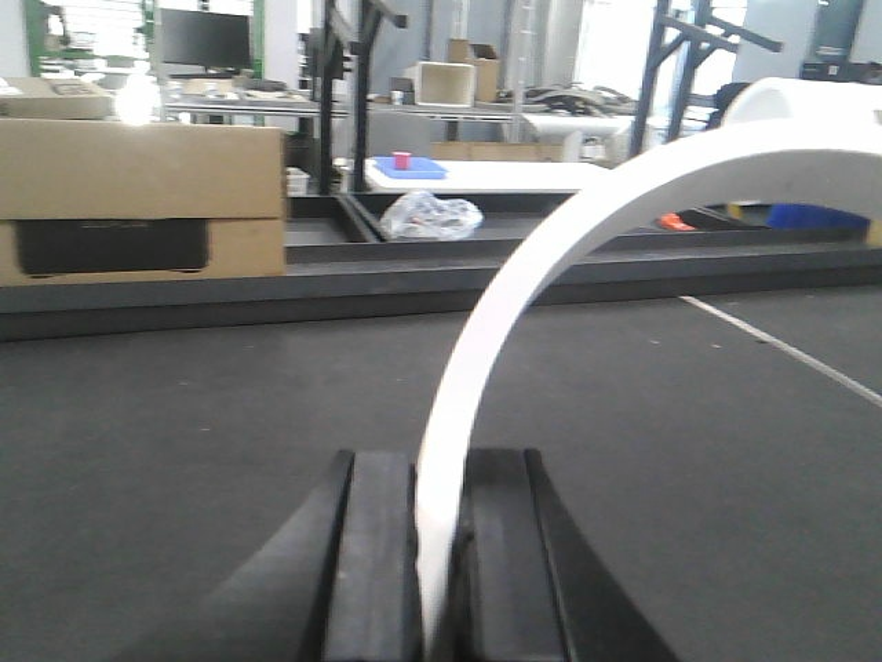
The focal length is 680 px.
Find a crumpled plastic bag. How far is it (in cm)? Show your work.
Location: (429, 214)
Opposite edges: (383, 215), (483, 215)
Size in pixels = 483 - 383 = 100 px
Physical size ≈ 27.7 cm
Distance = focal length · physical size / size in pixels = 680 · 27.7 / 100 = 188.4 cm
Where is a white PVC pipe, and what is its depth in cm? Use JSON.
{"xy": [553, 248], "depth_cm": 12.2}
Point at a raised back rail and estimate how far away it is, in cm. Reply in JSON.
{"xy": [415, 283], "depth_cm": 107.8}
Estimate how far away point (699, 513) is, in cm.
67.5
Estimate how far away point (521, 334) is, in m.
1.06
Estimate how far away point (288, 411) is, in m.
0.81
